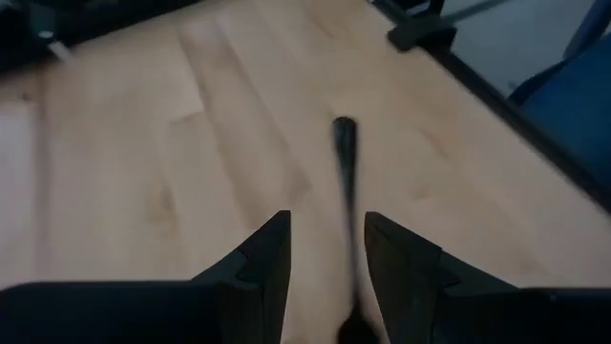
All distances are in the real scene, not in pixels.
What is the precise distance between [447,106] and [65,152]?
310 mm

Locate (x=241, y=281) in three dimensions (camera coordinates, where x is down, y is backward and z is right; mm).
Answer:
(20, -59, -13)

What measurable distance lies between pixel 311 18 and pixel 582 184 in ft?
0.869

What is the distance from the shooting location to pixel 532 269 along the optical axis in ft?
0.569

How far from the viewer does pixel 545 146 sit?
21.2 centimetres

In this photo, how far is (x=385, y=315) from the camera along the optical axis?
0.087m

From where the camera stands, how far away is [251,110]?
0.839ft

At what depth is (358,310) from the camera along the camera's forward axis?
17.1 centimetres

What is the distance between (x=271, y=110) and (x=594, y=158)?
0.228 metres

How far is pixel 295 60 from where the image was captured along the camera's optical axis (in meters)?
0.281

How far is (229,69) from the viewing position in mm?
284

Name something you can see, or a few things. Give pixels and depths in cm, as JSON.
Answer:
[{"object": "handle", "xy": [345, 177], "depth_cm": 21.5}]

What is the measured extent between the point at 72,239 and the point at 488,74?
335 mm

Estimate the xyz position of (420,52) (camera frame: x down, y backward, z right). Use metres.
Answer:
(-0.109, -0.272, 0.100)

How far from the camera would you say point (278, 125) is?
245 millimetres

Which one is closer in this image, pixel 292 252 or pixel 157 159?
pixel 292 252

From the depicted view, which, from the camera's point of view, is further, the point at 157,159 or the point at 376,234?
the point at 157,159

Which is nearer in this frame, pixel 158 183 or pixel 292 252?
pixel 292 252
